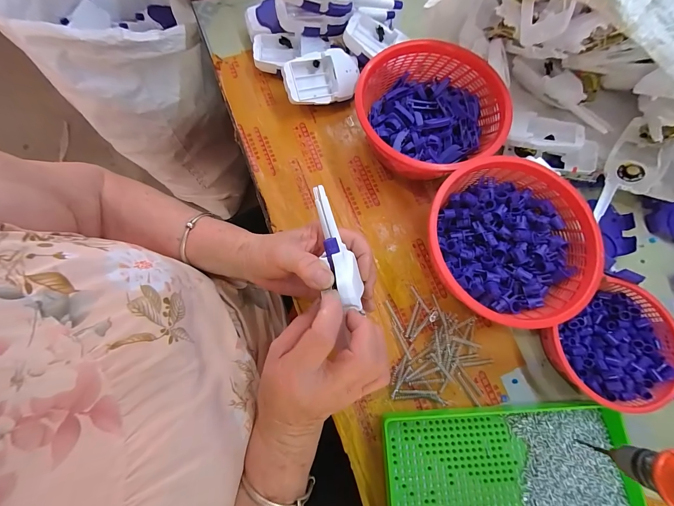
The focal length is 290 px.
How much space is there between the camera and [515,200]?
1.125ft

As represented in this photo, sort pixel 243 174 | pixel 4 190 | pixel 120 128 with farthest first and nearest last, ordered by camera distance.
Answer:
1. pixel 243 174
2. pixel 120 128
3. pixel 4 190

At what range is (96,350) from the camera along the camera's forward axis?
7.07 inches

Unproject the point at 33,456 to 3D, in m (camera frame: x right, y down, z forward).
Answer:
(-0.152, 0.102, 0.146)

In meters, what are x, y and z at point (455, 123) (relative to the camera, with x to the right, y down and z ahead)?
(0.155, -0.169, 0.384)

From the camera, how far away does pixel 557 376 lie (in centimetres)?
34.2

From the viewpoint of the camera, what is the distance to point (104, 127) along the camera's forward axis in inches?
23.11

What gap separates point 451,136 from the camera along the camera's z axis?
15.26 inches

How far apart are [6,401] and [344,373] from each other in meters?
0.184

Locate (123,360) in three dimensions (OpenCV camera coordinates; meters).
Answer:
(-0.138, 0.069, 0.188)

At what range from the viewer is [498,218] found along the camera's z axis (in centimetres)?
34.7

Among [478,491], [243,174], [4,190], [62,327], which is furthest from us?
[243,174]

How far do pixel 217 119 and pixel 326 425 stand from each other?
2.207 ft

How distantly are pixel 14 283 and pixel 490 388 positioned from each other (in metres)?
0.421

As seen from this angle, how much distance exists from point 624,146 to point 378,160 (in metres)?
0.338

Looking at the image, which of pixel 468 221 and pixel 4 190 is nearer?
pixel 4 190

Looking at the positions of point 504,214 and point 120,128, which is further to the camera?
point 120,128

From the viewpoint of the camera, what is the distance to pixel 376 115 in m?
0.394

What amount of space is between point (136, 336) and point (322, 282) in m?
0.135

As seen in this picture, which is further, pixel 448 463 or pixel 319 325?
pixel 448 463

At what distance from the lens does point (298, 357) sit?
21.2 cm

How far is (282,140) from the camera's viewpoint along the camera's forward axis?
413 mm

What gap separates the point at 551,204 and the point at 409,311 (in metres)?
0.204
